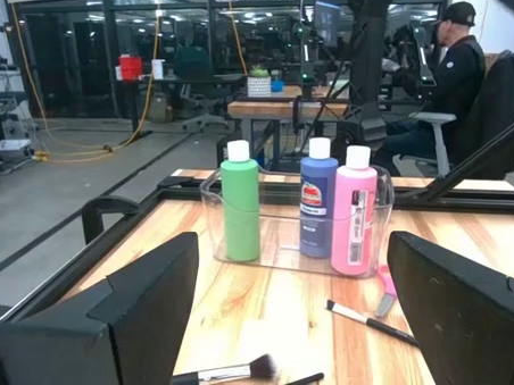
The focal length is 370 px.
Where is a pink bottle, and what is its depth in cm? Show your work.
Location: (356, 182)
Edges: (349, 274), (359, 146)
Size in the image = sqrt((359 - 349)^2 + (274 - 146)^2) = 128 px
Real size: about 16.5 cm
Depth = focal length * real size / size in the image = 370 * 16.5 / 128 = 47.7 cm
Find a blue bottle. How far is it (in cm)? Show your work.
Location: (321, 165)
Edges: (311, 255), (322, 138)
Size in the image = sqrt((322 - 311)^2 + (255 - 138)^2) = 118 px
Real size: about 15.4 cm
Depth = focal length * real size / size in the image = 370 * 15.4 / 118 = 48.3 cm
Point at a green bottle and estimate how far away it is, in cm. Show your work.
Location: (239, 167)
Edges: (239, 141), (239, 260)
Size in the image = 260 - 141 = 119 px
Real size: about 16.5 cm
Depth = focal length * real size / size in the image = 370 * 16.5 / 119 = 51.3 cm
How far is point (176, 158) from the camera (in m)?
3.697
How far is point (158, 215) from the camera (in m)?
0.664
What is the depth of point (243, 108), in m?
1.877
